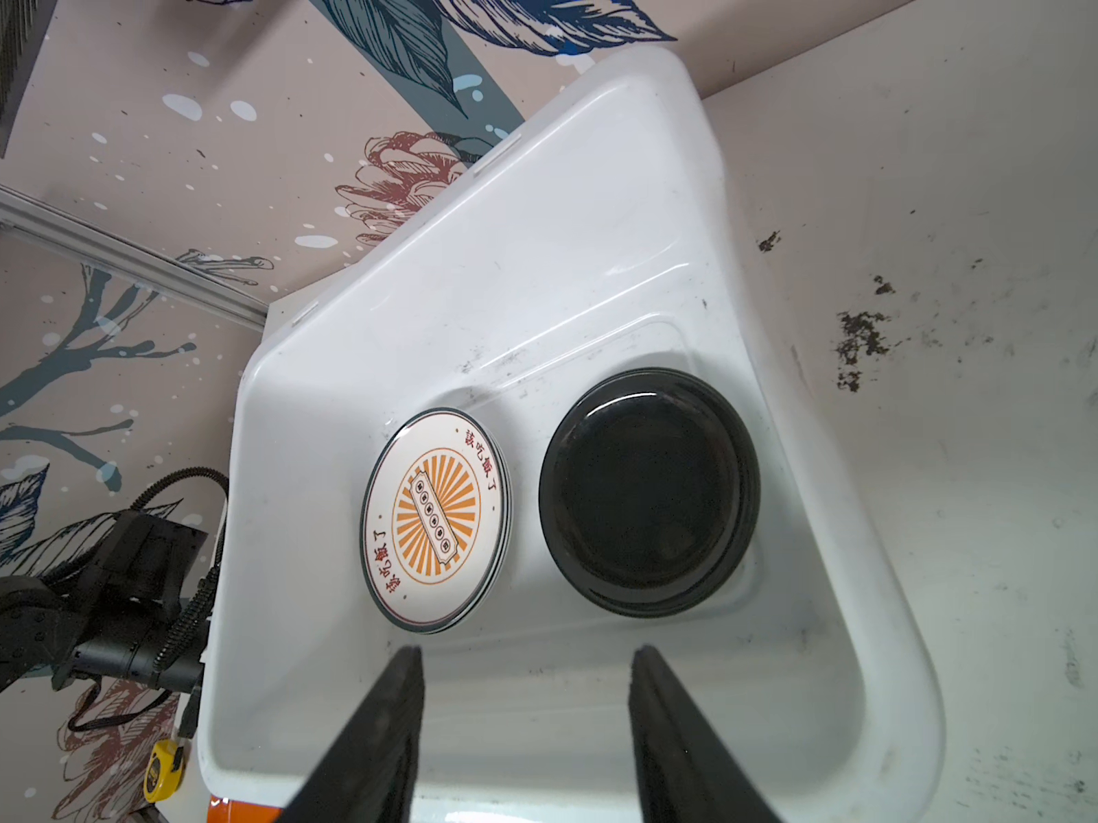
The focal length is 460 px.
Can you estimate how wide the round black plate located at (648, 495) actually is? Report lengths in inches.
5.8 inches
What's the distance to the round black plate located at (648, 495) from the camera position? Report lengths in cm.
30.8 centimeters
